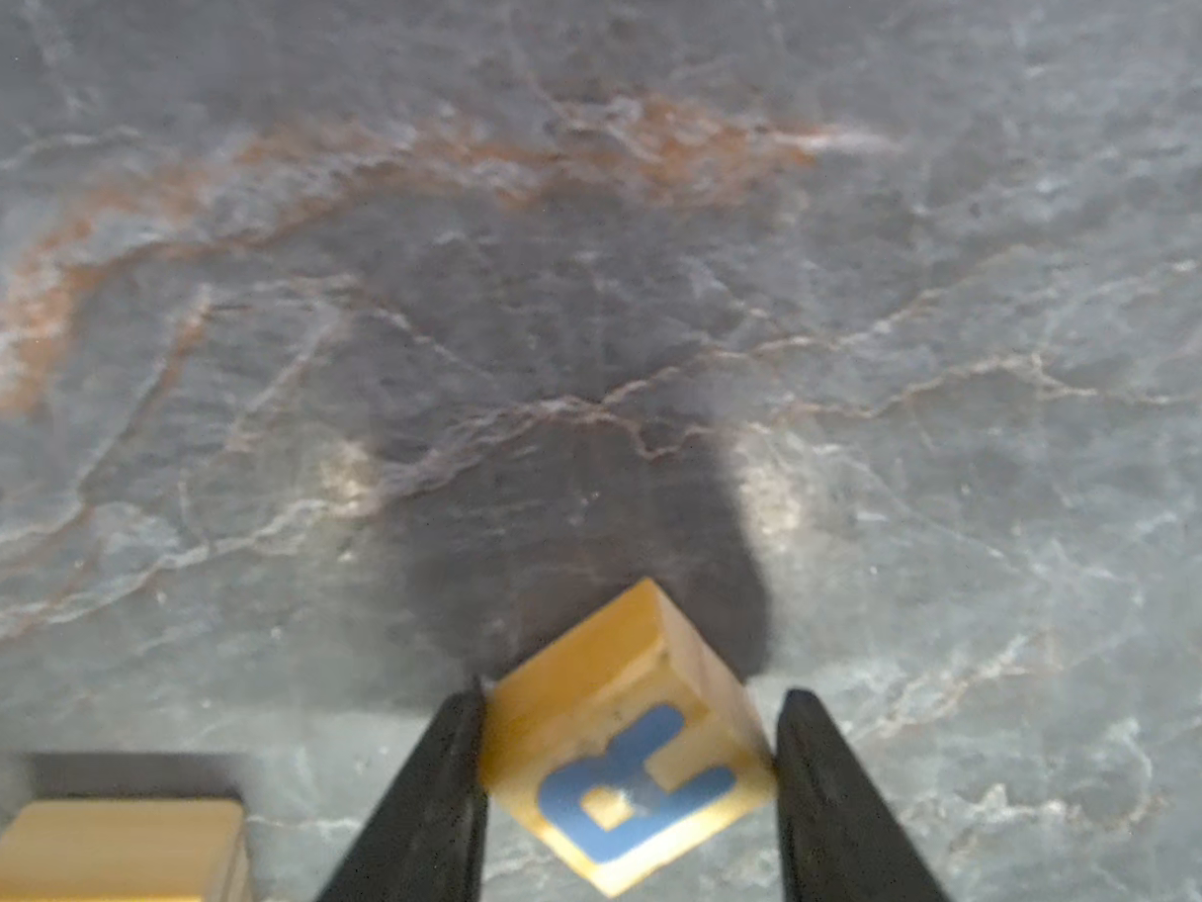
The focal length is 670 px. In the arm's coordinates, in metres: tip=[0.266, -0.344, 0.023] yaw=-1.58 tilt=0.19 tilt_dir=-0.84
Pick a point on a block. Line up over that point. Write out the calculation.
Block: pixel (621, 749)
Going straight down, the gripper lands at: (612, 732)
Gap right in the image: about 0.000 m
Gap up in the image: about 0.006 m (as if seen from straight overhead; perspective puts the point's pixel below the landing spot)
Image right, in the arm's axes = (cos(yaw), sin(yaw)) = (cos(-1.58), sin(-1.58)) = (-0.009, -1.000)
Image up, in the arm's axes = (-sin(yaw), cos(yaw)) = (1.000, -0.009)
Move = gap right * image right + gap up * image up = 0.000 * (-0.009, -1.000) + 0.006 * (1.000, -0.009) = (0.006, 0.000) m
New position = tip + move = (0.266, -0.344) + (0.006, 0.000) = (0.272, -0.344) m
Distance to move = sqrt(0.006^2 + 0.000^2) = 0.006 m
Lined up already (within 0.02 m)? 0.006 < 0.02, so yes
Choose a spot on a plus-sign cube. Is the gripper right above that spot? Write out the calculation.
Plus-sign cube: pixel (101, 876)
Going straight down, the gripper lands at: (612, 732)
Gap right in the image: about -0.070 m
Gap up in the image: about -0.012 m
Image right, in the arm's axes = (cos(yaw), sin(yaw)) = (cos(-1.58), sin(-1.58)) = (-0.009, -1.000)
Image up, in the arm's axes = (-sin(yaw), cos(yaw)) = (1.000, -0.009)
Move = gap right * image right + gap up * image up = -0.070 * (-0.009, -1.000) + (-0.012) * (1.000, -0.009) = (-0.011, 0.070) m
New position = tip + move = (0.266, -0.344) + (-0.011, 0.070) = (0.255, -0.274) m
Distance to move = sqrt((-0.011)^2 + 0.070^2) = 0.071 m
Lined up (within 0.02 m)? 0.071 >= 0.02, so no
